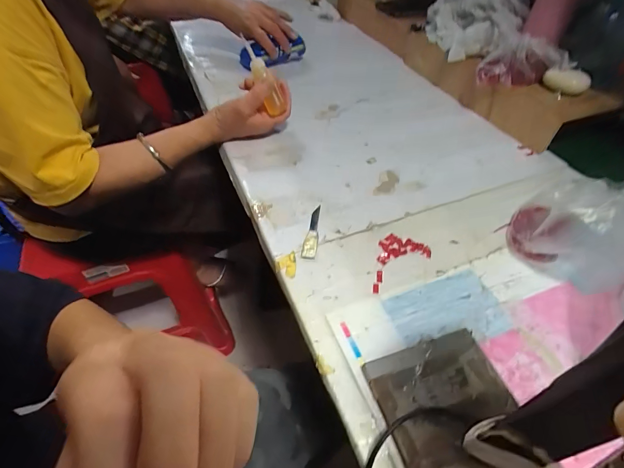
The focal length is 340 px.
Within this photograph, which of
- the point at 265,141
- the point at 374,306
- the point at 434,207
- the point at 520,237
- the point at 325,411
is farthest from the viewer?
the point at 265,141

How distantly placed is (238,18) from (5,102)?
0.405 meters

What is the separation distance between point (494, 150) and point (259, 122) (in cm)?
33.6

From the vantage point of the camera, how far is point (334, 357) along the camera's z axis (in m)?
0.291

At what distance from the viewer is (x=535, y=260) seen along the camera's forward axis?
355 mm

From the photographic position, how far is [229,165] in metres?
0.481

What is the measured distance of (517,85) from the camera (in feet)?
1.705

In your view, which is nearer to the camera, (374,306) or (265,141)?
(374,306)

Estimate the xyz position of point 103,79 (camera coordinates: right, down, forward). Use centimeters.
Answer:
(-33.8, -25.0, 55.6)

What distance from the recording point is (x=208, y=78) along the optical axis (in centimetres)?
63.6

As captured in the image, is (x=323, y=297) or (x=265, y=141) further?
(x=265, y=141)

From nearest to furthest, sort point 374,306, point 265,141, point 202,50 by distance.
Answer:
point 374,306, point 265,141, point 202,50

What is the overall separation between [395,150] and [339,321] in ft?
0.923

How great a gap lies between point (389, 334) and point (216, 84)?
55.1cm

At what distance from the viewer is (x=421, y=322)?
312 millimetres

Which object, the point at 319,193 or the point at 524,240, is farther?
the point at 319,193

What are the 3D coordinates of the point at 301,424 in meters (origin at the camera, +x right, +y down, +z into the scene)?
(-0.014, 0.251, 0.451)

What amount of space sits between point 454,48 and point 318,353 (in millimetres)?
551

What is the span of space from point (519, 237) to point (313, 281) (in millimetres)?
223

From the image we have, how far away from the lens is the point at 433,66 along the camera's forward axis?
24.63 inches

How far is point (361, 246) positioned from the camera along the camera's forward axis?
374 millimetres

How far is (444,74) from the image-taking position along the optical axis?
61.3 centimetres

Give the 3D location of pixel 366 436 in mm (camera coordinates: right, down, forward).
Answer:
(40, 148, 252)
